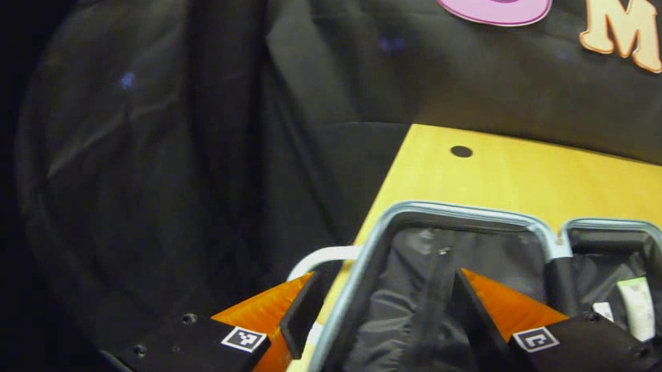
[request] From the camera's viewpoint, is the suitcase seen at 463,209 closer in than the surface at 216,262? Return a boolean.
[reply] true
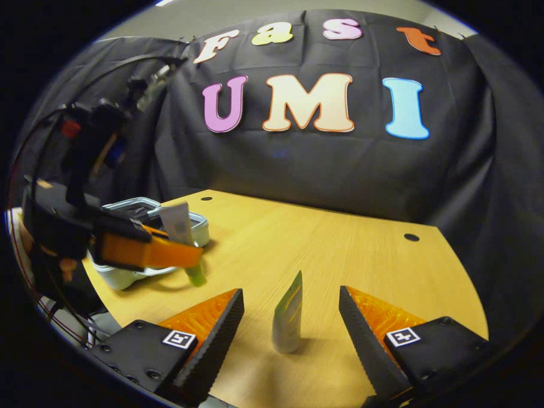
[request] From the camera's viewpoint, is the wooden table seen at 328,250 closer in than the surface at 426,310? Return a boolean.
[reply] false
